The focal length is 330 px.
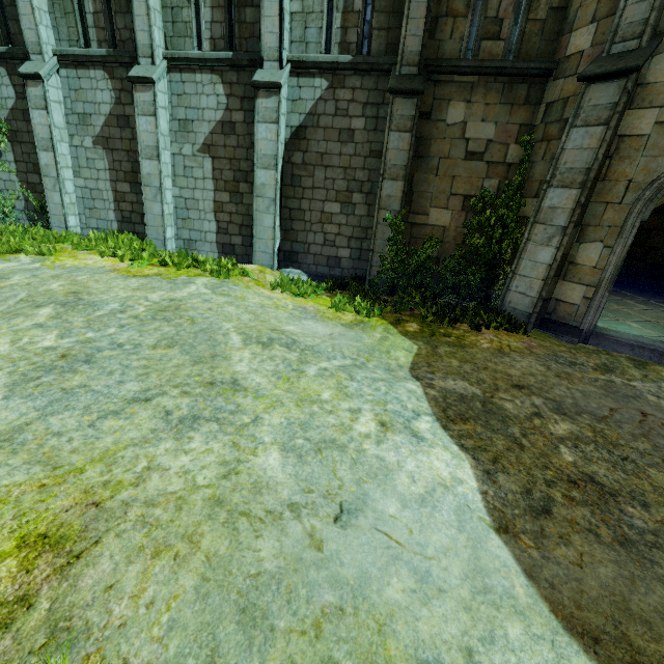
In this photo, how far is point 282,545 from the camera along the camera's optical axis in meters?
2.42

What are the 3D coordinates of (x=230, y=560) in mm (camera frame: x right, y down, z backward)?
(-685, 1549, -2248)

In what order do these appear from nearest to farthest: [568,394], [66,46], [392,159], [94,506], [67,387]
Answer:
[94,506] < [67,387] < [568,394] < [392,159] < [66,46]

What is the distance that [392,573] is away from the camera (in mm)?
2426

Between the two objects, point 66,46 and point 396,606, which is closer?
point 396,606

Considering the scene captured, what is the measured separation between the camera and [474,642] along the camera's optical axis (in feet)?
7.11

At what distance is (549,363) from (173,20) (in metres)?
13.0

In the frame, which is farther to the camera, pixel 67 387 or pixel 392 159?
pixel 392 159

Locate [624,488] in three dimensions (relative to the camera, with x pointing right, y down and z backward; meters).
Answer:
(3.17, 1.69, -3.60)

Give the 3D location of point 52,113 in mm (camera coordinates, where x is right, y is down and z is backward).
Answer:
(-8659, -6763, -10281)

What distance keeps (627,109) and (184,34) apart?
36.5 feet

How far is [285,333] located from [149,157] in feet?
26.8

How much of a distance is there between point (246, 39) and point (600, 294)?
11.1m

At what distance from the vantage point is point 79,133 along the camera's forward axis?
10742 millimetres

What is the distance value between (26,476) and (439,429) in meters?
3.96

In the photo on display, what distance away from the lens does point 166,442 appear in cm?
312

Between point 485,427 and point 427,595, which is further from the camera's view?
point 485,427

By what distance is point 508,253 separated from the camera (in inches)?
352

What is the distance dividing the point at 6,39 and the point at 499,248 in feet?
53.3

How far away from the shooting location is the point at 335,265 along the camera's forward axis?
34.0 ft

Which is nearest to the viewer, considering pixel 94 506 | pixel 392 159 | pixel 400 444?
pixel 94 506

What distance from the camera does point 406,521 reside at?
2.83 m

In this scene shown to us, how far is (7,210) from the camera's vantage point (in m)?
11.8
